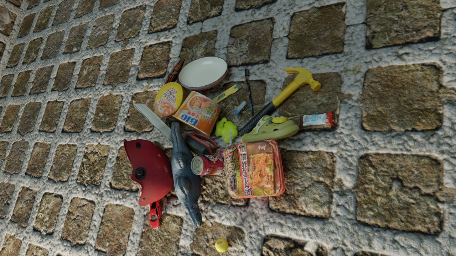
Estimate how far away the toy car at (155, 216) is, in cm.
118.6
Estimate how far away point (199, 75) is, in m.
1.198
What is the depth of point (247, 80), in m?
1.125
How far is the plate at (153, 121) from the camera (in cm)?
122.9
